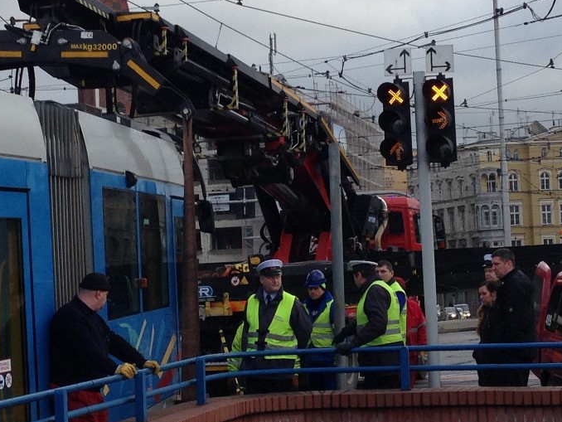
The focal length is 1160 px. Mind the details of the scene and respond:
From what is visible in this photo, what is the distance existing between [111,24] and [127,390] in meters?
3.78

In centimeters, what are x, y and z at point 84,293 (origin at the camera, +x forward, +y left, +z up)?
(875, 149, -62)

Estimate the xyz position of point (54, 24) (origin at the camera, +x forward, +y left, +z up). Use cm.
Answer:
(1112, 219, 180)

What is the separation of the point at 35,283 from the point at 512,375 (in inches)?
165

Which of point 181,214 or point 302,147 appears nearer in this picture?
point 181,214

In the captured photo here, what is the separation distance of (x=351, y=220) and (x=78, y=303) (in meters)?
12.9

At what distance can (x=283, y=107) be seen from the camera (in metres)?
16.0

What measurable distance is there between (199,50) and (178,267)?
2.42 m

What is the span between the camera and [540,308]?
14081mm

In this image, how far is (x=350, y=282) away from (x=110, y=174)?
27.5 ft

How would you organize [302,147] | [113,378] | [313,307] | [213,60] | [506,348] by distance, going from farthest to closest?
[302,147] → [213,60] → [313,307] → [506,348] → [113,378]

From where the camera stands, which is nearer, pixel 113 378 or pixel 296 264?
pixel 113 378

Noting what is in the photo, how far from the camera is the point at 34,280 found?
865cm

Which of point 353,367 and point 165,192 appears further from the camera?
point 165,192

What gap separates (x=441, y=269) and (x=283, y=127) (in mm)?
8576

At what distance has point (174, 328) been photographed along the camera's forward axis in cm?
1250

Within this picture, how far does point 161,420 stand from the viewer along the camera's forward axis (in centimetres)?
842

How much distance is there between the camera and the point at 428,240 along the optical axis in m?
11.0

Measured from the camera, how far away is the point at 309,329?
32.7 ft

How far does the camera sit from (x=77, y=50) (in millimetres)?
10954

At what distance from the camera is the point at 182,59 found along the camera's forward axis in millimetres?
12374

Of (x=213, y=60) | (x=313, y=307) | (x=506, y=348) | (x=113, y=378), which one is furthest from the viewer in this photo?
(x=213, y=60)

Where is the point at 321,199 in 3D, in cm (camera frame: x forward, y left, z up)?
(1972, -68, 20)
